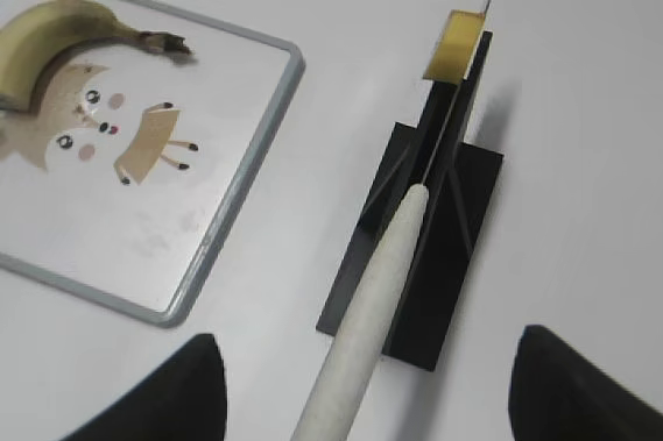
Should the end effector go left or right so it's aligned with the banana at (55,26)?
left
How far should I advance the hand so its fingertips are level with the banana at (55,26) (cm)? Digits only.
33.7
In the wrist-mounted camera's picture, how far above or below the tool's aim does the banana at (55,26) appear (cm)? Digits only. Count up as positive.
5.4
